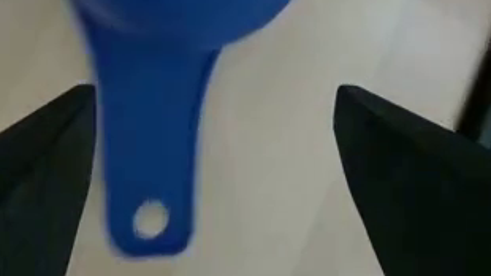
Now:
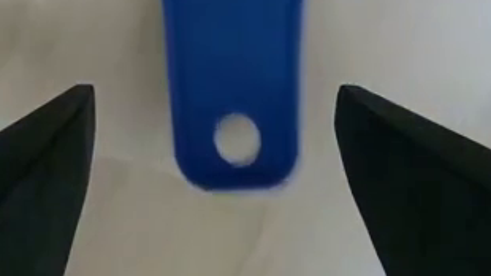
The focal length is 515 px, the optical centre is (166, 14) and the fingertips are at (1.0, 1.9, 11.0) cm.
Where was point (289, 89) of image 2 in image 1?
[188, 186]
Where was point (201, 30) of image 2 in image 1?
[127, 142]
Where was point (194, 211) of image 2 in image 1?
[117, 275]
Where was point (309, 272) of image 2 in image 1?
out of view
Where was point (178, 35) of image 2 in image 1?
[110, 145]
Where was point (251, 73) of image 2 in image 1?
[162, 173]
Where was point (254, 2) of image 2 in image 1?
[163, 123]
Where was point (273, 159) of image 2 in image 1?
[175, 235]
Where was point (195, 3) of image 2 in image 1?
[123, 123]
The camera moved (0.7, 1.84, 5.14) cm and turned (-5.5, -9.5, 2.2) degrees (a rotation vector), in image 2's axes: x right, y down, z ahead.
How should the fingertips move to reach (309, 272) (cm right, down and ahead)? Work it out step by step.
In image 1: out of view, so can't triangulate
Depth ≈ 14.3 cm
Right of the camera = (x - centre x) × depth / focal length = (309 - 166) × 14.3 / 515 = 4.0 cm
Down from the camera = (y - centre y) × depth / focal length = (272 - 14) × 14.3 / 515 = 7.2 cm
Offset = (right, down, depth) - fingertips = (4.0, 7.2, 14.3) - (1.0, 1.9, 11.0) = (3.0, 5.3, 3.3) cm
If I closed now, would that point be between the fingertips? no
